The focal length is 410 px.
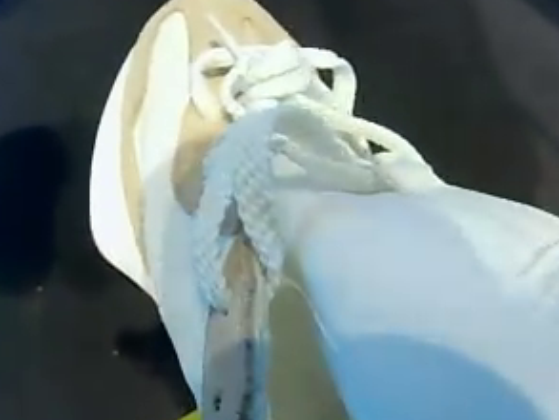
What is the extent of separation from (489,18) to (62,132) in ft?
1.051

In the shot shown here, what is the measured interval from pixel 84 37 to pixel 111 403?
25.6 centimetres

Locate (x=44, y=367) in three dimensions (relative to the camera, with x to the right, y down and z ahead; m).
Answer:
(-0.154, 0.103, 0.220)

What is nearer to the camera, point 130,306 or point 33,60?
point 130,306

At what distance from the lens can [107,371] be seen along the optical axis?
0.220 metres

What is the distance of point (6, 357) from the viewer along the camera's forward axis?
0.220 m

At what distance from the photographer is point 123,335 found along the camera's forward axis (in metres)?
0.223

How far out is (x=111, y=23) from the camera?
0.251 metres

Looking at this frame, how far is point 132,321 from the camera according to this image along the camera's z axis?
0.224 meters

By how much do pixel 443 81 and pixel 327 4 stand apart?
9.2cm

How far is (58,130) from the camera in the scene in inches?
9.47

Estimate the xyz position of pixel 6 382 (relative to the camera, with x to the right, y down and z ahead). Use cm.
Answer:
(-19.1, 11.9, 21.8)

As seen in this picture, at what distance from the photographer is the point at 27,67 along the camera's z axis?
24.8 centimetres

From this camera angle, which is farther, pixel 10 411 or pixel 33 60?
pixel 33 60

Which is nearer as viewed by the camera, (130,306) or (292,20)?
(130,306)

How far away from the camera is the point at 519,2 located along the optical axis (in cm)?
25.6

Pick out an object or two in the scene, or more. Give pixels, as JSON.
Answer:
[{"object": "shoe", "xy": [189, 201]}, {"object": "tongue", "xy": [485, 361]}]

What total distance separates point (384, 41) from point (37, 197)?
0.254 m
